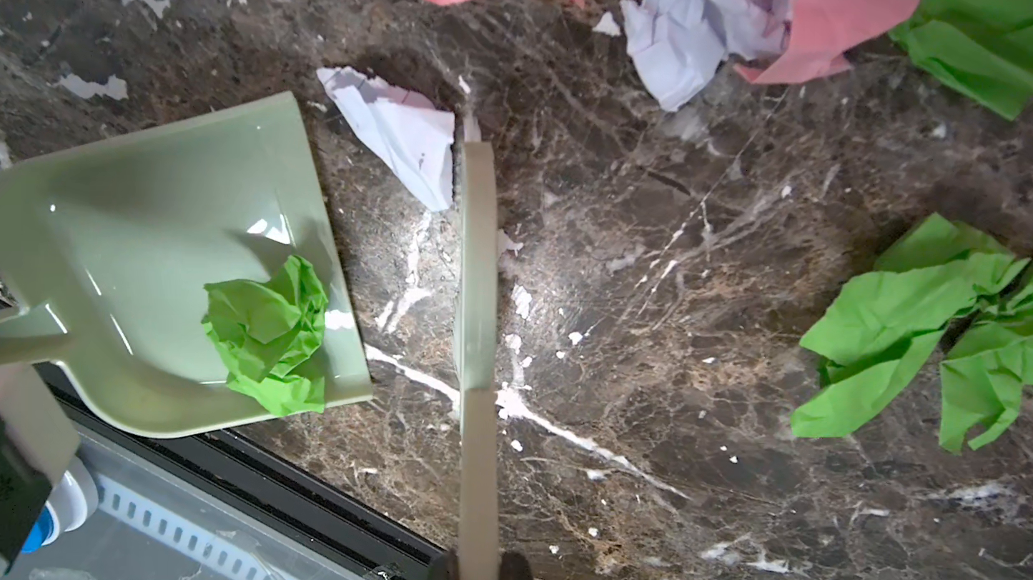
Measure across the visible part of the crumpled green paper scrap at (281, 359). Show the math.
Physical size ≈ 5.9 cm
Endpoints: (255, 281), (299, 411)
Size in pixels = √((299 − 255)² + (411 − 281)²) = 137 px
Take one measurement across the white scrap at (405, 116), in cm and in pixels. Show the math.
Physical size ≈ 2.8 cm
Endpoints: (371, 150), (426, 97)
Size in pixels = √((426 − 371)² + (150 − 97)²) = 76 px
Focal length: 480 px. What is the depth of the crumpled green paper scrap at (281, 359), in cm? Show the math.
Distance from the camera = focal length × physical size ÷ size in pixels = 480 × 5.9 ÷ 137 = 20.7 cm
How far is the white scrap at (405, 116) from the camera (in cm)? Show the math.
Distance from the camera = focal length × physical size ÷ size in pixels = 480 × 2.8 ÷ 76 = 17.7 cm
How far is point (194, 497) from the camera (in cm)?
30.0
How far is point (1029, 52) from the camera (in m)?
0.13
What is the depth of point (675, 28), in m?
0.14
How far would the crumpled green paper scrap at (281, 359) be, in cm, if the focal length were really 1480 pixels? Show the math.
Distance from the camera = focal length × physical size ÷ size in pixels = 1480 × 5.9 ÷ 137 = 63.7 cm
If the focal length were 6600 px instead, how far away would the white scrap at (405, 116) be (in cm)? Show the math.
Distance from the camera = focal length × physical size ÷ size in pixels = 6600 × 2.8 ÷ 76 = 243.2 cm
